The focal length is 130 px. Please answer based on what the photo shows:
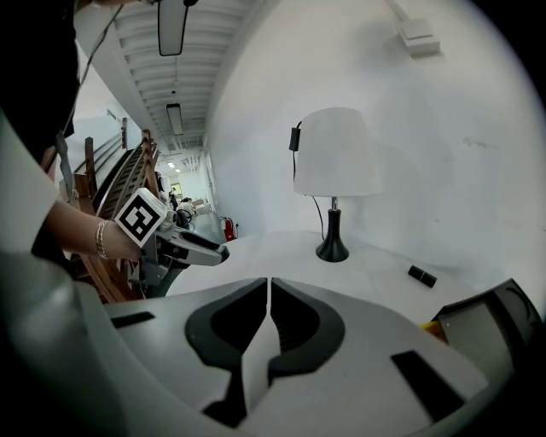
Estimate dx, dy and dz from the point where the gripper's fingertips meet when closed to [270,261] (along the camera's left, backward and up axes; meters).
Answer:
(-0.008, -0.264, -0.088)

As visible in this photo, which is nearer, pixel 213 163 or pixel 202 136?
pixel 213 163

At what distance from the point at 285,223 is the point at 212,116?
7.367 feet

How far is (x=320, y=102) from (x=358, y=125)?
287 mm

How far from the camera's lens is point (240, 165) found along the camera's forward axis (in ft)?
3.724

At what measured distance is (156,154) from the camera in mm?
2546

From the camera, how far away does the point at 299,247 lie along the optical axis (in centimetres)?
42.4

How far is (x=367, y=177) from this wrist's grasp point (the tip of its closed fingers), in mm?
232

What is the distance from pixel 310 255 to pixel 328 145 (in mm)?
300

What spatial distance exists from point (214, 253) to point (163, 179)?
13.911 feet

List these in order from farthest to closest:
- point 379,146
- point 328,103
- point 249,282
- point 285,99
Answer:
point 285,99 > point 328,103 > point 379,146 > point 249,282

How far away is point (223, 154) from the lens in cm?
157.1

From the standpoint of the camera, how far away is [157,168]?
10.264 ft

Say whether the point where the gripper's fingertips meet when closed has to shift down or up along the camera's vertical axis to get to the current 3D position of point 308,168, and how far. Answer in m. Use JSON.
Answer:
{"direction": "up", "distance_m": 0.145}

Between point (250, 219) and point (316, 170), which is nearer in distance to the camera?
point (316, 170)

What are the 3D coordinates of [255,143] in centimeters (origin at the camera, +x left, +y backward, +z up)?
(10.2, -80.6, 48.1)

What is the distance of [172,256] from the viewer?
180 millimetres

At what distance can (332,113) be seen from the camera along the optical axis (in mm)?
191

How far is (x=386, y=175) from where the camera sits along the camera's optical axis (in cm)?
27.1

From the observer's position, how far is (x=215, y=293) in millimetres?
73

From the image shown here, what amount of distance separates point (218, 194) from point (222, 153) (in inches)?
42.11

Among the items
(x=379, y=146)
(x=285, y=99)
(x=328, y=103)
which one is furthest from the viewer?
(x=285, y=99)

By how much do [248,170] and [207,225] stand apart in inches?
100.71

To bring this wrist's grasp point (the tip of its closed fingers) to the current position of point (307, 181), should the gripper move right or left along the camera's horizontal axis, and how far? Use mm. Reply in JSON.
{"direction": "right", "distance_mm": 81}

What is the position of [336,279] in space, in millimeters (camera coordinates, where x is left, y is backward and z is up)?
(-156, -266, -154)

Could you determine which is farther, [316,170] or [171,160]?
[171,160]

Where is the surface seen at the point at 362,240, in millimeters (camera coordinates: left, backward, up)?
(-311, -379, -87)
